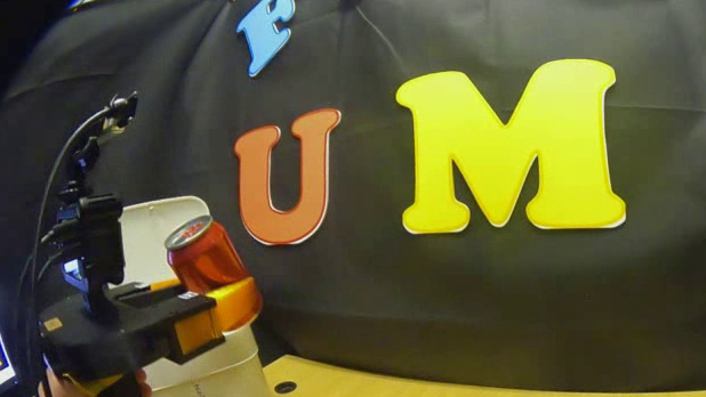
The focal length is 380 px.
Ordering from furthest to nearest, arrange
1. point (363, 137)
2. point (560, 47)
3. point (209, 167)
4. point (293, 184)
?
point (209, 167), point (293, 184), point (363, 137), point (560, 47)

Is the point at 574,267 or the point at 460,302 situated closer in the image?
the point at 574,267

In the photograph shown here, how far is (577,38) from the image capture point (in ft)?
1.53

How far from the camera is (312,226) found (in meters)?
0.75

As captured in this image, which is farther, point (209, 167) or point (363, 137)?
point (209, 167)

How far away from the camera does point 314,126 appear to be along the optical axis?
0.76m

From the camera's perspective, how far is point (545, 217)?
482 millimetres

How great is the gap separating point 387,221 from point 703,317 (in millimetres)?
576

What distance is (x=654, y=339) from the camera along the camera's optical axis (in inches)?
15.42

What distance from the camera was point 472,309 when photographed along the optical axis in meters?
0.57

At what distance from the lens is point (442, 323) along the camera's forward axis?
603mm

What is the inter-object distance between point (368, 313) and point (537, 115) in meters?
0.51

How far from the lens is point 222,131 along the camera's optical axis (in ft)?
3.15

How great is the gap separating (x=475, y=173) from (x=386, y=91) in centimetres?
25.6

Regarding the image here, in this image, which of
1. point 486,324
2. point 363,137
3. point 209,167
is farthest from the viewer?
point 209,167

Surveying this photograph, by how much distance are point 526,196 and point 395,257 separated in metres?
0.26

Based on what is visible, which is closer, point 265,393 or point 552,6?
point 265,393

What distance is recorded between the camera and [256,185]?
0.85 metres

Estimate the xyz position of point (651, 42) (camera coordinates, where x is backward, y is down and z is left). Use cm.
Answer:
(-39.4, -32.3, -41.1)

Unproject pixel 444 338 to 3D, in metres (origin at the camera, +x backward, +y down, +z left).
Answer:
(-0.608, 0.289, -0.158)

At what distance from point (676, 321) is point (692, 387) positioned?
7.43 inches

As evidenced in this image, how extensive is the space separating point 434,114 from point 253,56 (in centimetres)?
62.0

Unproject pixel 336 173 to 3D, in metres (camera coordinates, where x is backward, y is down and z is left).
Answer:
(-0.718, -0.054, 0.034)
